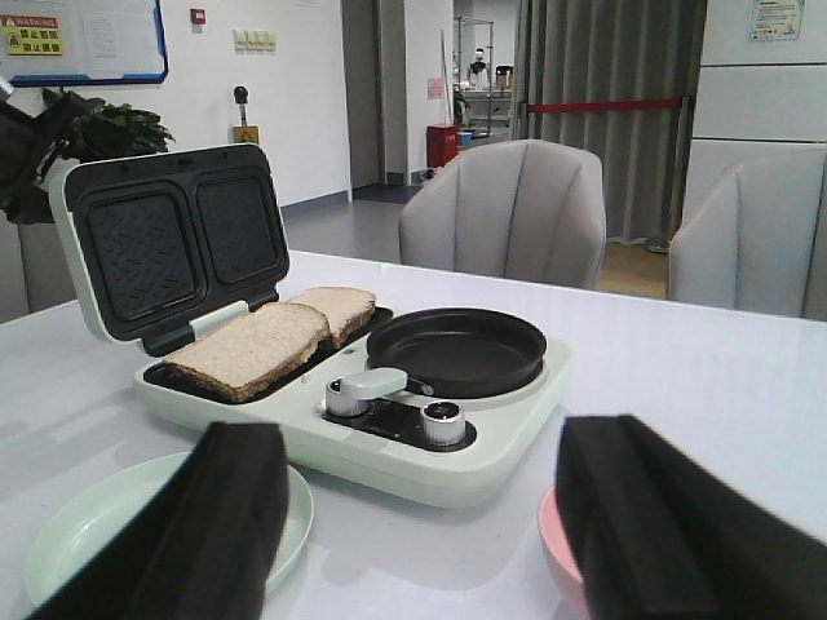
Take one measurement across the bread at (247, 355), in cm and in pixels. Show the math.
Physical size ~ 13.4 cm
Endpoints: (197, 383), (323, 314)
Apparent size = sqrt((323 - 197)**2 + (383 - 314)**2) = 144 px
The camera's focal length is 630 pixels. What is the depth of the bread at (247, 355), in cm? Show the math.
Depth = focal length * physical size / apparent size = 630 * 13.4 / 144 = 58.6 cm
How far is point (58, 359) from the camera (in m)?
0.758
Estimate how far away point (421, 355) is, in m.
0.607
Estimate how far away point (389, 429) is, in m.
0.472
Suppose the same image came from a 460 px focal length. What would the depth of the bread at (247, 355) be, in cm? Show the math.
Depth = focal length * physical size / apparent size = 460 * 13.4 / 144 = 42.8 cm
